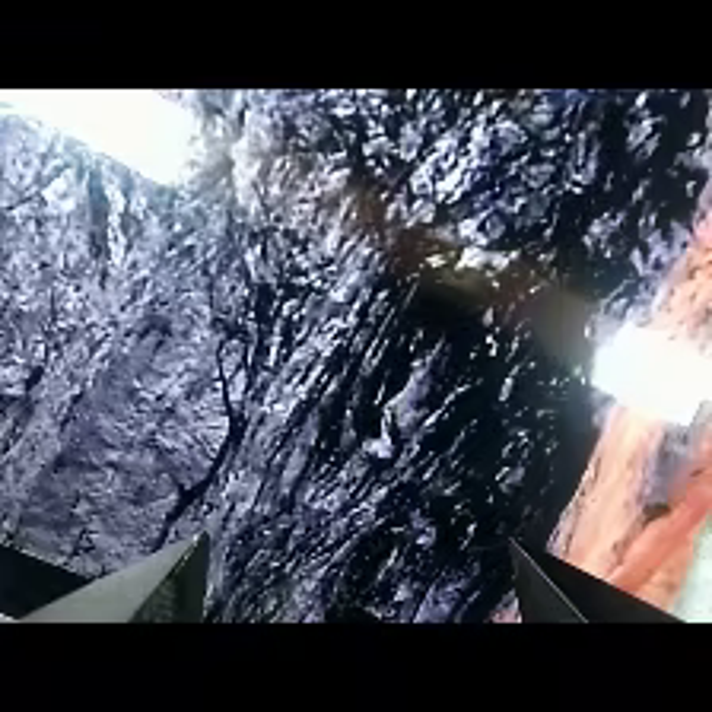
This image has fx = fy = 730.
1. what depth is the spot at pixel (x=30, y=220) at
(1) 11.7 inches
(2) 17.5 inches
(1)
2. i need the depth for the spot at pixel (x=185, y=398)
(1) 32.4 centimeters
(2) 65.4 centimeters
(1)
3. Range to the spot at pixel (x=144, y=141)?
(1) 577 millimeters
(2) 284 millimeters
(2)
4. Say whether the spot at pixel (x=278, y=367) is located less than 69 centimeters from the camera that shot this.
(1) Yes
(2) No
(1)
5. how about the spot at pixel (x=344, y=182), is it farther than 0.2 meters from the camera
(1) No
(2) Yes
(2)
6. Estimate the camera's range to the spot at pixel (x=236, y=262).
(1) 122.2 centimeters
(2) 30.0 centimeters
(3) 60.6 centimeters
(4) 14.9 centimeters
(2)
